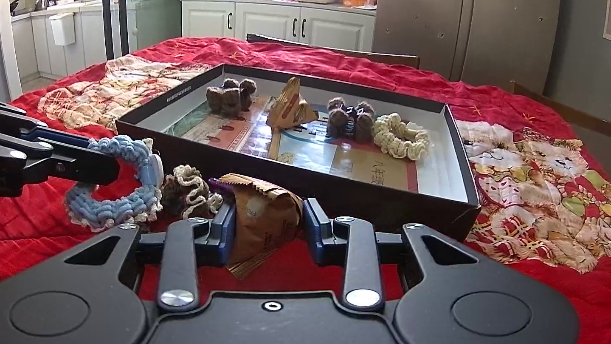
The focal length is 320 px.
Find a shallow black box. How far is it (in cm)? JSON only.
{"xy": [444, 203], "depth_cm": 18.8}
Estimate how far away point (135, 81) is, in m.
0.499
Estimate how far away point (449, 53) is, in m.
1.239
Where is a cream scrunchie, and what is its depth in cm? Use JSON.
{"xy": [413, 138], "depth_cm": 32.5}
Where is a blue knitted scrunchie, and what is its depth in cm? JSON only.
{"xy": [140, 205], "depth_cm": 15.9}
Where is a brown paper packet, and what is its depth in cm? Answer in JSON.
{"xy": [291, 111], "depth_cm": 33.8}
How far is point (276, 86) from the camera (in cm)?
43.3
